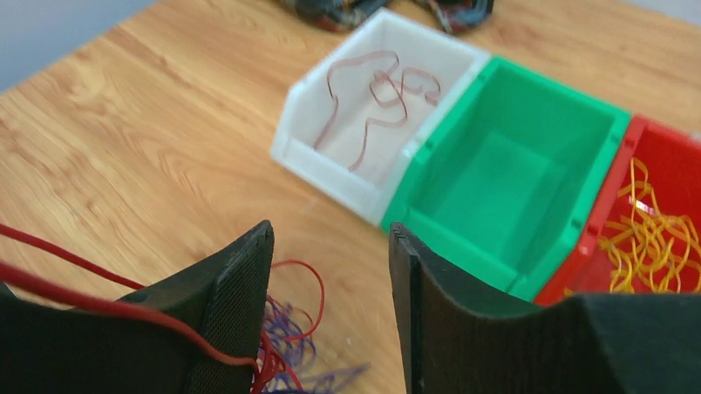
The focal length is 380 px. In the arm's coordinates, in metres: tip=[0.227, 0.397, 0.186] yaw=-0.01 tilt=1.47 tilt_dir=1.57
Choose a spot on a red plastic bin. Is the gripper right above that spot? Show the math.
Red plastic bin: at (680, 159)
Spot straight below the gripper: (345, 332)
Offset right in the image ≈ 0.263 m
Offset up in the image ≈ 0.113 m
Image right, in the arm's axes = (cos(yaw), sin(yaw)) = (cos(-0.01), sin(-0.01)) = (1.000, -0.010)
Image up, in the arm's axes = (-sin(yaw), cos(yaw)) = (0.010, 1.000)
Move = offset right × image right + offset up × image up = 0.263 × (1.000, -0.010) + 0.113 × (0.010, 1.000) = (0.264, 0.110) m
New position = tip + move = (0.227, 0.397) + (0.264, 0.110) = (0.491, 0.507) m
Length of the move = √(0.264² + 0.110²) = 0.286 m
Lined up (within 0.02 m)? 0.286 ≥ 0.02, so no
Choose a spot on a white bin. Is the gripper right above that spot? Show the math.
White bin: at (395, 50)
Spot straight below the gripper: (345, 332)
Offset right in the image ≈ 0.051 m
Offset up in the image ≈ 0.264 m
Image right, in the arm's axes = (cos(yaw), sin(yaw)) = (cos(-0.01), sin(-0.01)) = (1.000, -0.010)
Image up, in the arm's axes = (-sin(yaw), cos(yaw)) = (0.010, 1.000)
Move = offset right × image right + offset up × image up = 0.051 × (1.000, -0.010) + 0.264 × (0.010, 1.000) = (0.054, 0.263) m
New position = tip + move = (0.227, 0.397) + (0.054, 0.263) = (0.281, 0.660) m
Length of the move = √(0.054² + 0.263²) = 0.268 m
Lined up (within 0.02 m)? 0.268 ≥ 0.02, so no
